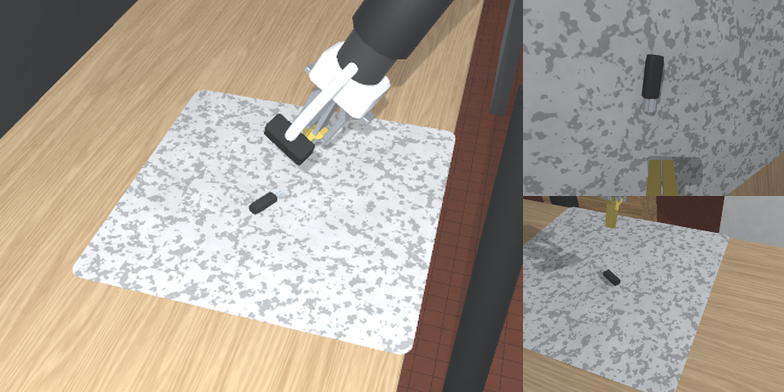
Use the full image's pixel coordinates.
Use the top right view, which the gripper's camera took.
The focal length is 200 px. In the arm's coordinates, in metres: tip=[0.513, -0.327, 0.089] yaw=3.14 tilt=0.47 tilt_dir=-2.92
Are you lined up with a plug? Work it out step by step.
Plug: pixel (652, 81)
Spot straight below the gripper: (615, 105)
Offset right in the image ≈ 0.034 m
Offset up in the image ≈ 0.023 m
Image right, in the arm's axes = (cos(yaw), sin(yaw)) = (cos(3.14), sin(3.14)) = (-1.000, 0.002)
Image up, in the arm's axes = (-sin(yaw), cos(yaw)) = (-0.002, -1.000)
Move = offset right · image right + offset up · image up = 0.034 · (-1.000, 0.002) + 0.023 · (-0.002, -1.000) = (-0.034, -0.023) m
Target = tip + move = (0.513, -0.327) + (-0.034, -0.023) = (0.479, -0.350) m
Length of the move = √((-0.034)² + (-0.023)²) = 0.041 m
Lined up (within 0.02 m)? 0.041 ≥ 0.02, so no
